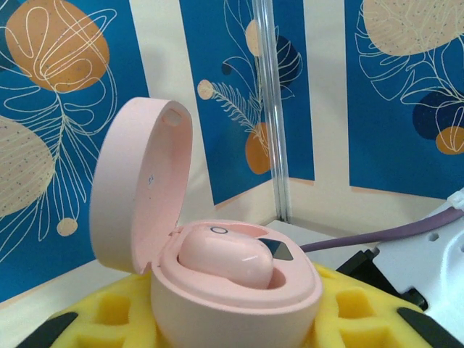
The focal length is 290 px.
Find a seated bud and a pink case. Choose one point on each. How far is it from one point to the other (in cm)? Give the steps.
Seated bud: at (226, 261), depth ≈ 5.9 cm
Pink case: at (217, 304), depth ≈ 5.0 cm
Offset across the image ≈ 0.5 cm
Depth offset = 5.9 - 5.0 = 0.9 cm
Total distance = √(offset across the image² + depth offset²) = √(0.5² + 0.9²) = 1.0 cm
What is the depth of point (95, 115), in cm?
56.0
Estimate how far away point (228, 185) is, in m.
0.820
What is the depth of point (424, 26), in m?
0.578
